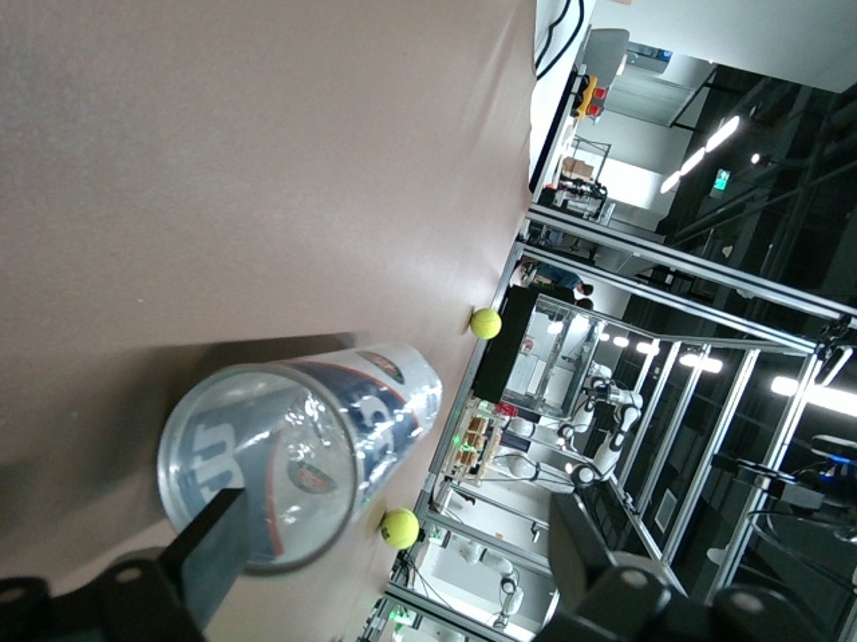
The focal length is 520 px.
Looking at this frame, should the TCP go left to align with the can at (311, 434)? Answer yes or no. Yes.
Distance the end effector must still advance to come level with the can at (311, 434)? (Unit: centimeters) About 4.2 cm.
